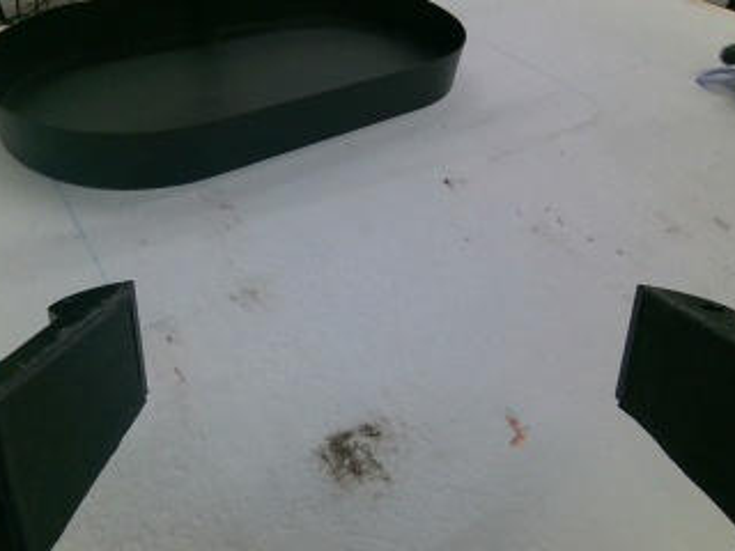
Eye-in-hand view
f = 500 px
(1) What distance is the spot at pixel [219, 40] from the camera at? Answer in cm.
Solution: 34.3 cm.
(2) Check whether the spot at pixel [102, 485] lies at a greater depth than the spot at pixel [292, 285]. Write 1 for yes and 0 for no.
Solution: 0
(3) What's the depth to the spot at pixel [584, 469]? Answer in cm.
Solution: 16.5 cm.
